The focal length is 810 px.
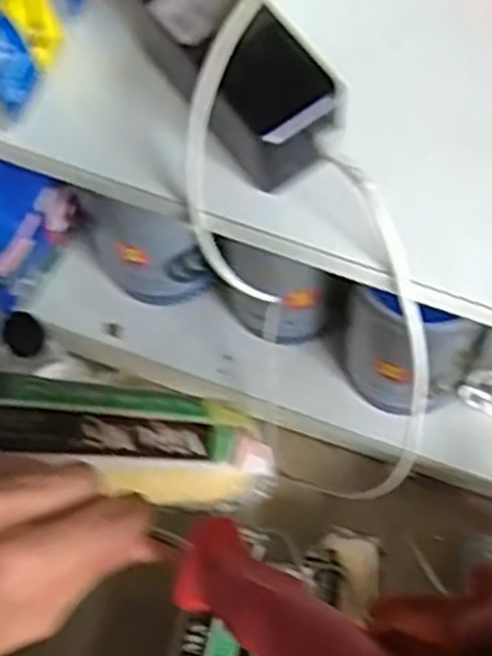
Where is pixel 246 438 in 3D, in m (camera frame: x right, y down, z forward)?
(0.000, 0.065, 0.461)

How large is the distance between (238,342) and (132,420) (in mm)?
348

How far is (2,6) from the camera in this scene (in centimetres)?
47.8

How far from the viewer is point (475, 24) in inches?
21.94

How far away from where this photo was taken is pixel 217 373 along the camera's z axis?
29.85 inches

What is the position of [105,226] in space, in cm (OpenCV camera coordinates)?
(-12.3, -8.3, 76.8)

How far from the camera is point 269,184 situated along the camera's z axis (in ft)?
1.526

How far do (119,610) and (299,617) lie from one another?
0.476 m

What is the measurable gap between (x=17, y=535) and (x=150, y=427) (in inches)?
5.75

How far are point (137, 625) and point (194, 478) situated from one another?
324 mm

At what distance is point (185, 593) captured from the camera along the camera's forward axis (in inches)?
11.59

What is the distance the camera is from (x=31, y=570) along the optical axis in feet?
0.903

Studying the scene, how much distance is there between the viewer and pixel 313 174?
0.467 metres

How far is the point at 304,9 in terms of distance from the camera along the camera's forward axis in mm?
554

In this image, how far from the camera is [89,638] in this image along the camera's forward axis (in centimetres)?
67.9

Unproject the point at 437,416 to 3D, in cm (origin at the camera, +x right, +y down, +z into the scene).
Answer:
(17.6, 8.2, 73.3)
